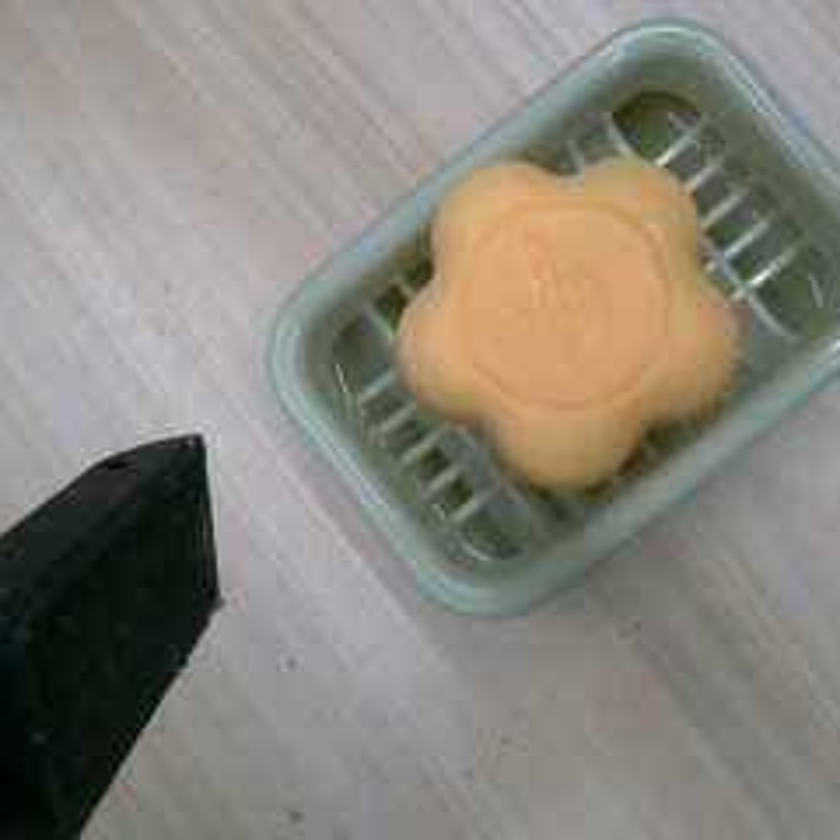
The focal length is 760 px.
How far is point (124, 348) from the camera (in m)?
0.195
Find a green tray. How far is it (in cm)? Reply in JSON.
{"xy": [663, 96], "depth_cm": 17.0}
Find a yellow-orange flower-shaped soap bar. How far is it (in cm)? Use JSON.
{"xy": [565, 327], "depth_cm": 13.6}
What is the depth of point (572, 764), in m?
0.182
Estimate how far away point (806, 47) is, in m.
0.184
